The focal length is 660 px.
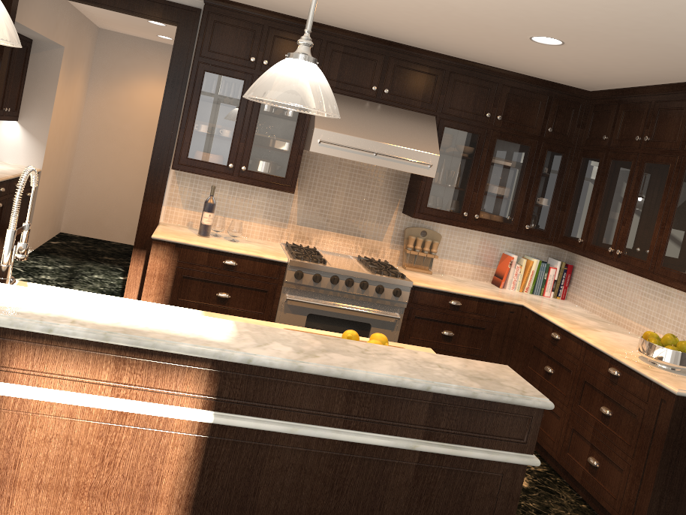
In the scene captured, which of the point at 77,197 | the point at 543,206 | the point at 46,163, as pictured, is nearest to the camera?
the point at 543,206

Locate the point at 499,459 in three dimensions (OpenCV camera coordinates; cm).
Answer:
(48, 61, 211)

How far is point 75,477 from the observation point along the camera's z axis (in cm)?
190

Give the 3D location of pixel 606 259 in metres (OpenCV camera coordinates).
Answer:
(1.83, 0.01, 4.66)

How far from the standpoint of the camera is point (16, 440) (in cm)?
184

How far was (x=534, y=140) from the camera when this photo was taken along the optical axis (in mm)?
5143

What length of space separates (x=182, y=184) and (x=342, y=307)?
5.07 ft

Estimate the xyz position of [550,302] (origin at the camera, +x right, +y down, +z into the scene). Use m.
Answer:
(1.63, 0.35, 5.31)

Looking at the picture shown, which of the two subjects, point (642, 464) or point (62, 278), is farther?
point (62, 278)

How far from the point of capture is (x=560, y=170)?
523cm

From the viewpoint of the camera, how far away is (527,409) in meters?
2.11

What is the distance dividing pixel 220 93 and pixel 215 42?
360 millimetres

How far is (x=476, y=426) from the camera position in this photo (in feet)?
6.89

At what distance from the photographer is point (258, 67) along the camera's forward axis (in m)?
4.65

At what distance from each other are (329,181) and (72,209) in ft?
14.7

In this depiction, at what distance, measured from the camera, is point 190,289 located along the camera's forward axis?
15.0ft

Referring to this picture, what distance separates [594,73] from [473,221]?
1.39m

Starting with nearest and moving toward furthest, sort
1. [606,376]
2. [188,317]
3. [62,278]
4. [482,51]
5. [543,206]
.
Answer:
1. [188,317]
2. [606,376]
3. [482,51]
4. [543,206]
5. [62,278]

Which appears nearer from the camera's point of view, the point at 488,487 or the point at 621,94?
the point at 488,487

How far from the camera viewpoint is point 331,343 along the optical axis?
2.18 meters

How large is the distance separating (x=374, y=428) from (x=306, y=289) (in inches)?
105

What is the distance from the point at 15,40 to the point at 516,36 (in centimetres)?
286

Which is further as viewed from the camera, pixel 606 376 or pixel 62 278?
pixel 62 278
